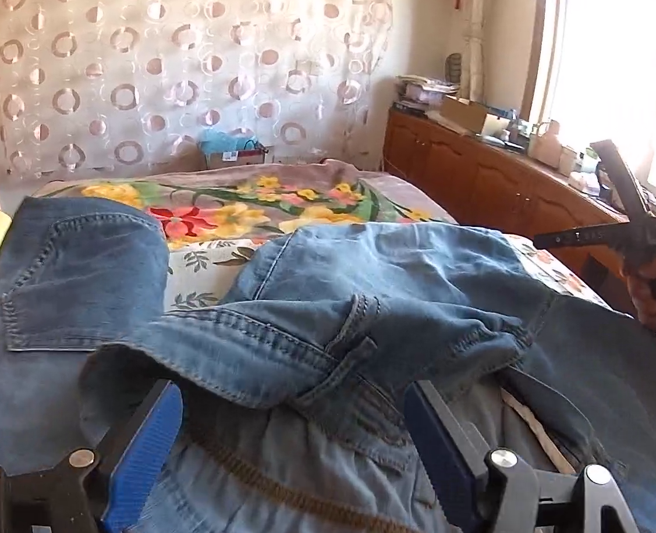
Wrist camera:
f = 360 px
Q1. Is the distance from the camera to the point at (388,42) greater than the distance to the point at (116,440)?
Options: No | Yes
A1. Yes

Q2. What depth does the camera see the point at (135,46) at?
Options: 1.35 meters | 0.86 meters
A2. 1.35 meters

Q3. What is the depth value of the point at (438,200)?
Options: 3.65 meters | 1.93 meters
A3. 1.93 meters

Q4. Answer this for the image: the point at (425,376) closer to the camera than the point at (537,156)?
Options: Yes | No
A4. Yes

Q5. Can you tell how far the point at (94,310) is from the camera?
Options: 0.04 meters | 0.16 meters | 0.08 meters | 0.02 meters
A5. 0.16 meters

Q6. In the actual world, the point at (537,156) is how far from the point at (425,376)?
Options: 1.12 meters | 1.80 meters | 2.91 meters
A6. 1.80 meters

